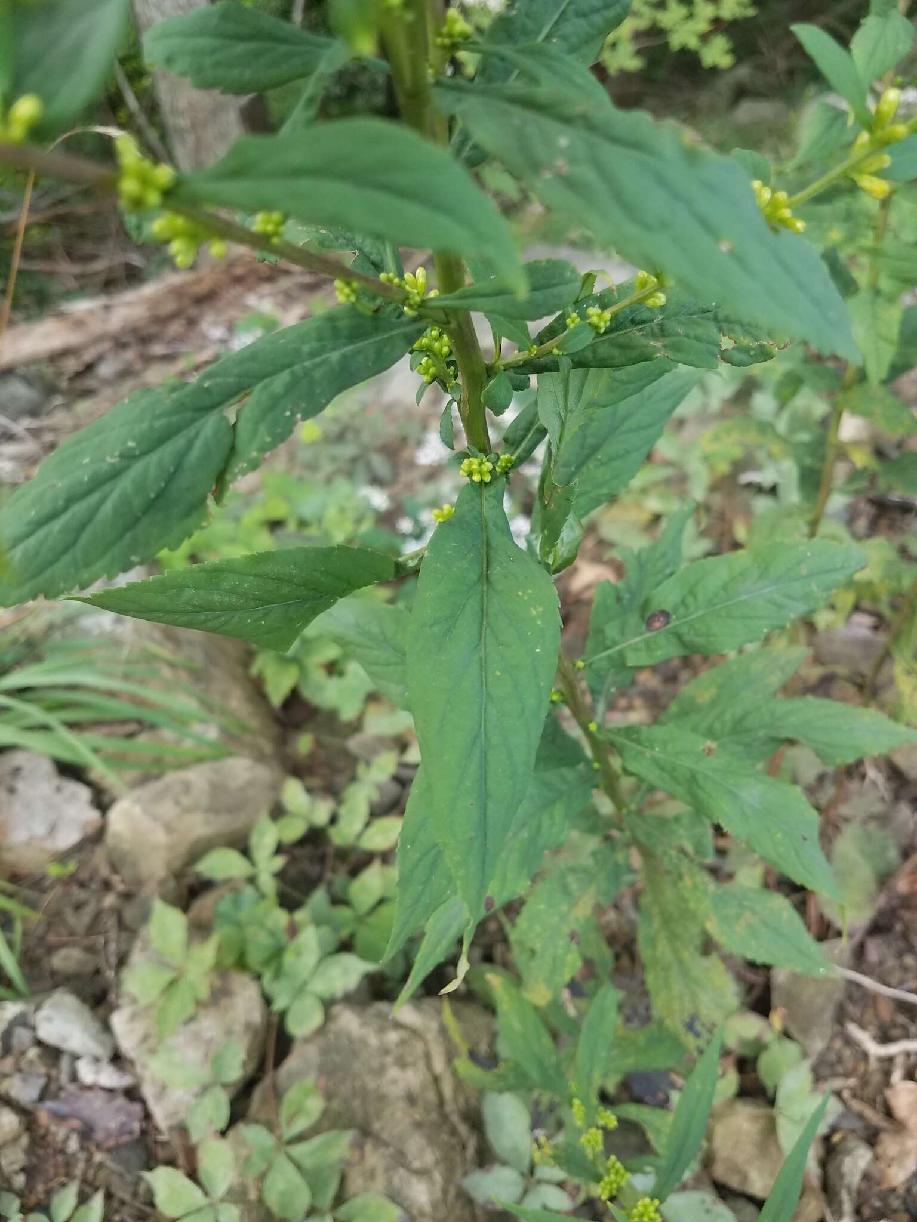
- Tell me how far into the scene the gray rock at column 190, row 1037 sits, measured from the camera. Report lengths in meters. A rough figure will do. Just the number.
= 0.53
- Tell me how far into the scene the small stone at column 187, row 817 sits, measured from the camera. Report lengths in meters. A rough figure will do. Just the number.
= 0.61
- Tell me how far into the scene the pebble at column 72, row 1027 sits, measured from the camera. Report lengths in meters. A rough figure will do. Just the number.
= 0.53
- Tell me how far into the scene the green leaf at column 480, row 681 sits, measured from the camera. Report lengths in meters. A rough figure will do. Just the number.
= 0.29
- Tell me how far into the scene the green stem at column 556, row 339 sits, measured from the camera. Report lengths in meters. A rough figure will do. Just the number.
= 0.30
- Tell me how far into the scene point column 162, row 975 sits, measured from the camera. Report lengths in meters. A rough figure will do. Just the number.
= 0.53
